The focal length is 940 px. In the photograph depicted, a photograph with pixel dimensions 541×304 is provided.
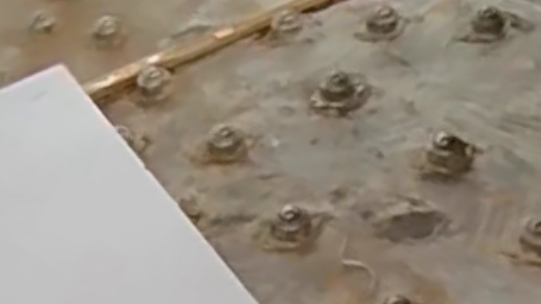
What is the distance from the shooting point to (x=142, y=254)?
1.849 feet

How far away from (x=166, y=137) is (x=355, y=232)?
17.3 cm

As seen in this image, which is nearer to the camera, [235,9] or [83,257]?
[83,257]

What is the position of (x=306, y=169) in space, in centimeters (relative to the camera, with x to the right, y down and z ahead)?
(2.5, 1.2, 67.3)

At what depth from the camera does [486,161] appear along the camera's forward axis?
2.181 ft

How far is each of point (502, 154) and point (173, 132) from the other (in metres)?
0.234

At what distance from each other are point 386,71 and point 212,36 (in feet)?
0.492

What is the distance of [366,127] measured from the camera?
71.1 centimetres

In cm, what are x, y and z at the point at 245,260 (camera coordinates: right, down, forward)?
(-1.6, 7.0, 61.1)

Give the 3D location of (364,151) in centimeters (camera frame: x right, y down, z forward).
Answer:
(6.5, -0.1, 68.7)

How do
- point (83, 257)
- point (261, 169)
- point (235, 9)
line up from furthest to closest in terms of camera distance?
point (235, 9) > point (261, 169) > point (83, 257)

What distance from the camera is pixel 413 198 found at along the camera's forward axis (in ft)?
2.121

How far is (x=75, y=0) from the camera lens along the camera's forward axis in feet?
2.829

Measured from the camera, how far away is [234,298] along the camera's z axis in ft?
1.774

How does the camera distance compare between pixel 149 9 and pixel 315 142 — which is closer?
pixel 315 142

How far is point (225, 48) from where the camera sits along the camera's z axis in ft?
2.594

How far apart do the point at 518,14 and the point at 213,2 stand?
25.3 cm

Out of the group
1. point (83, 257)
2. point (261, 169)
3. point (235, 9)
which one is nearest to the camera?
point (83, 257)

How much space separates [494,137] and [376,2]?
0.187 metres

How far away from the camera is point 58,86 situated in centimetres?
70.5

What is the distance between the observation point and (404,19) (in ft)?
2.606

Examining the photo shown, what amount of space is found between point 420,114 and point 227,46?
0.174m
